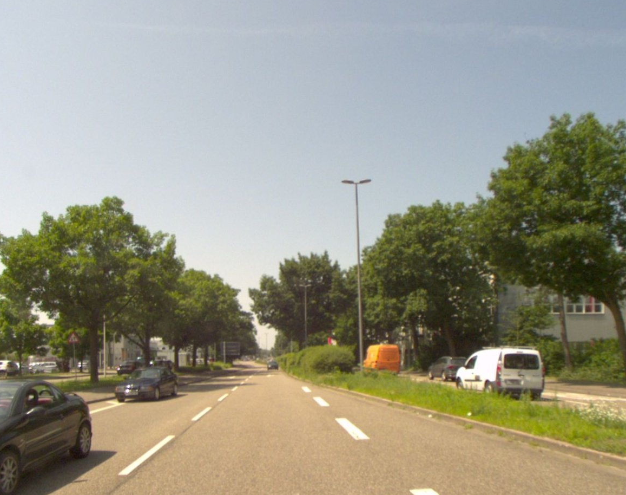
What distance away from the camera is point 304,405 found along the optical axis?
15745mm

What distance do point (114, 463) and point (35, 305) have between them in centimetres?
1922

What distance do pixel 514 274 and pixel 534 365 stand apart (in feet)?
39.2

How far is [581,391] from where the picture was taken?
22.7m

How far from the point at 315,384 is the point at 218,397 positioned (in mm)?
7090

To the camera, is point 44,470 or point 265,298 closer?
point 44,470

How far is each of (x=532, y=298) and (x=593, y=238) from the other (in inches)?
1020

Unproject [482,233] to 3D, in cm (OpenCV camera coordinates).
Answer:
(847, -46, 2679)

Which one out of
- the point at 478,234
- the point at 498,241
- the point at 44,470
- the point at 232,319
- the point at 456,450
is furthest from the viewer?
the point at 232,319

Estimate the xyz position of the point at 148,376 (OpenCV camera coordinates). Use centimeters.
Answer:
(-725, 555, 2035)

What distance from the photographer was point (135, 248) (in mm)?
27731

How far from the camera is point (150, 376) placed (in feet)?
69.9

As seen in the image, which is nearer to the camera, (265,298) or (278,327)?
(265,298)

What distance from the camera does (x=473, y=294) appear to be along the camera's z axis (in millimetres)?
45089

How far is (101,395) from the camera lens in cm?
2142

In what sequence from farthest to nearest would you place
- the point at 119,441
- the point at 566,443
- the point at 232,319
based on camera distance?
1. the point at 232,319
2. the point at 119,441
3. the point at 566,443

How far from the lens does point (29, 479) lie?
18.0 feet

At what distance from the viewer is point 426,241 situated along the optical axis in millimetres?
47224

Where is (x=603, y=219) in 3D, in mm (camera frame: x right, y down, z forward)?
(15448, -1200, 29342)

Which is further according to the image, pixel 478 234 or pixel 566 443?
pixel 478 234

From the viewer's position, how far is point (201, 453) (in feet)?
26.7

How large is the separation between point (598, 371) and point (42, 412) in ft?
133

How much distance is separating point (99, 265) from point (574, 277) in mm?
24970
